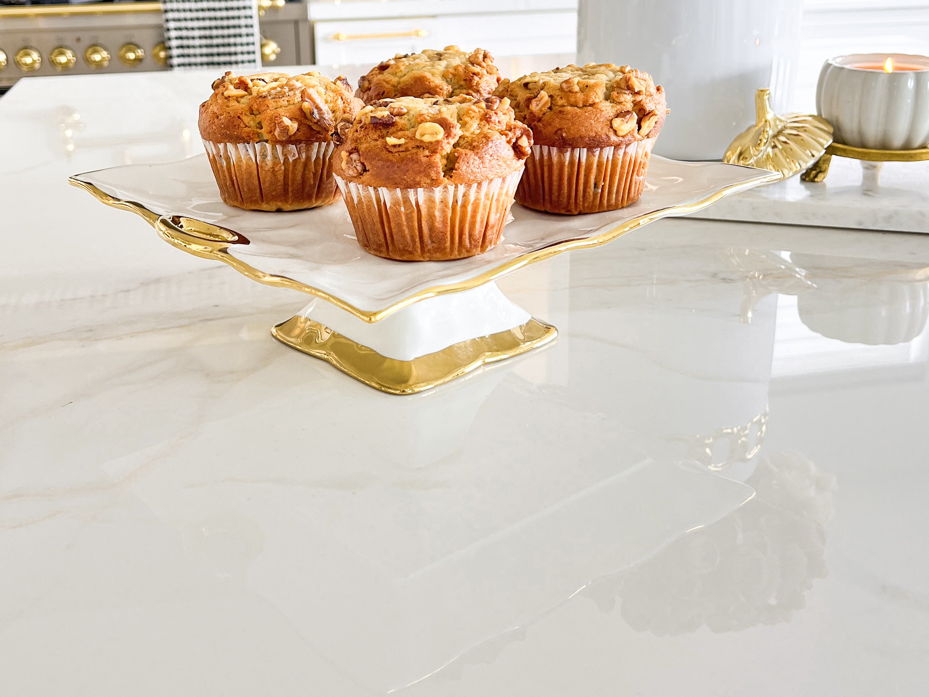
Estimate the camera's range to the white paper muffin liner @ (430, 217). Use millimetres. Just the number. 656
Measure longest side of the white paper muffin liner @ (430, 217). Use millimetres. Just the number. 70
the muffin @ (430, 175) broader than 90 millimeters no
